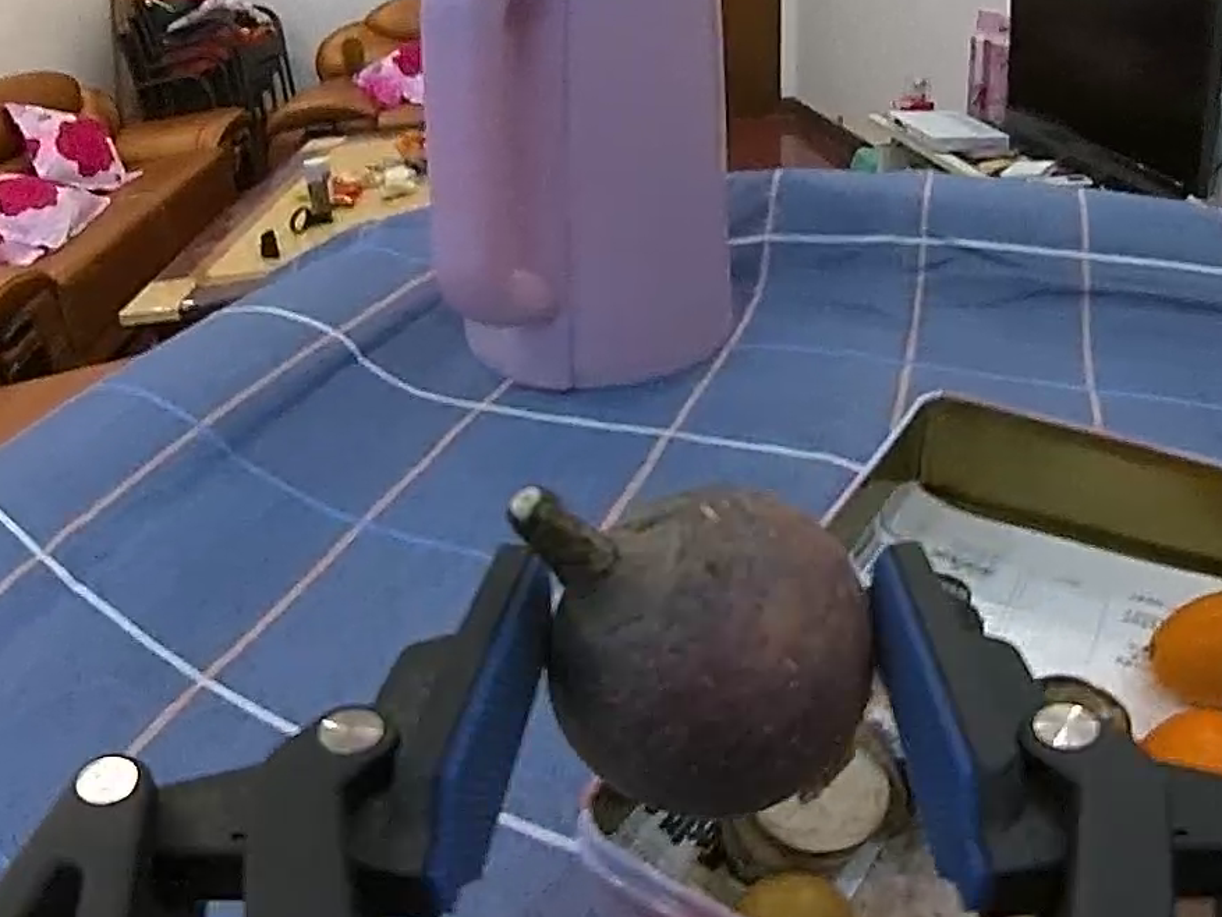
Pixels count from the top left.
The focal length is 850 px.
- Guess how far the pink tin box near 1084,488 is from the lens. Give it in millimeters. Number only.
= 272
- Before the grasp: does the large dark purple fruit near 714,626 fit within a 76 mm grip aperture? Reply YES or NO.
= YES
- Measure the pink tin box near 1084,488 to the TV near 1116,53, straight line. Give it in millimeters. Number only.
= 1729
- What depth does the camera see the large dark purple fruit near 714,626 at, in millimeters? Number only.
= 100
